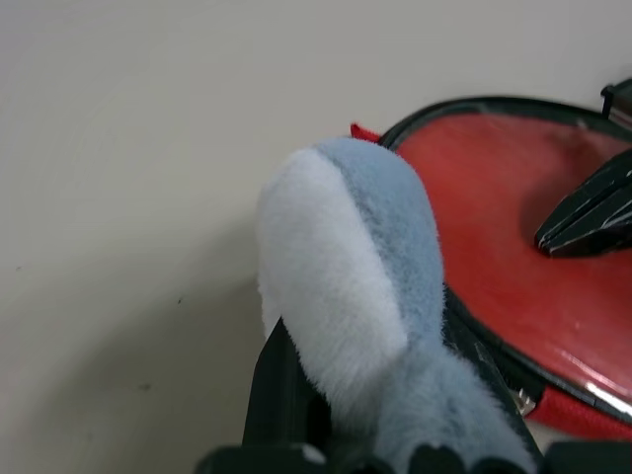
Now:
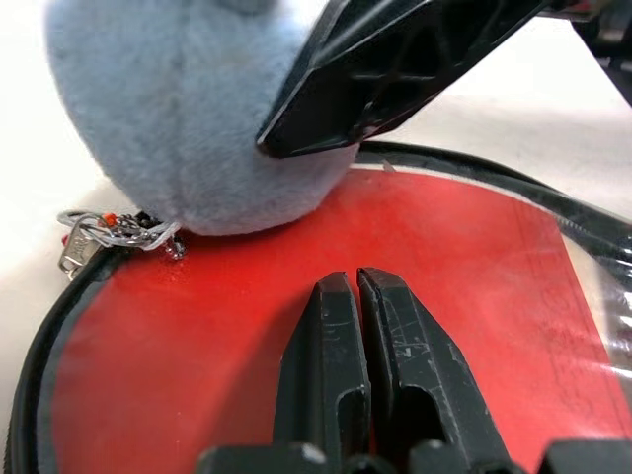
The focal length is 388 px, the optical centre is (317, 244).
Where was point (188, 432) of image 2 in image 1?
[450, 237]
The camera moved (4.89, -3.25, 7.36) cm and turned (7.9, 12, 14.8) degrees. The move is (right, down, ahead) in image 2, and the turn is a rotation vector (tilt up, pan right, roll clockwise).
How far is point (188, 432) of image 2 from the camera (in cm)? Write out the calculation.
Same point in image 1: (450, 237)
Lens distortion: small
With the camera's turn undone = (450, 237) rotated by (-7.9, -12, -14.8) degrees = (366, 267)
Disparity in x = 366 - 188 = 178 px
Pixels from centre = 366 - 317 = 49 px
Depth = (focal length * move right - pixels from centre * move ahead) / disparity = (388 * 4.89 - 49 * 7.36) / 178 = (1897.32 - 360.64) / 178 = 1536.68 / 178 = 8.6 cm
